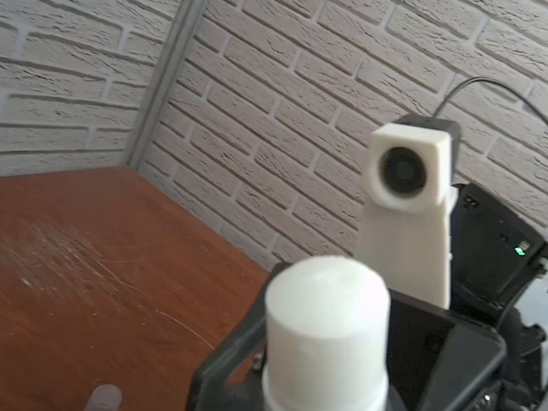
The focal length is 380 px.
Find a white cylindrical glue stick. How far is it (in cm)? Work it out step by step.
Pixel: (328, 299)
Edge pixels: (262, 383), (387, 386)
Apparent size = sqrt((387 - 262)^2 + (386 - 383)^2) = 125 px
Actual size ≈ 2.5 cm
Distance = focal length * actual size / apparent size = 380 * 2.5 / 125 = 7.6 cm
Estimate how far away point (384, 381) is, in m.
0.079
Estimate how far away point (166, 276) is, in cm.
57.4
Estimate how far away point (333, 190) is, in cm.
73.8
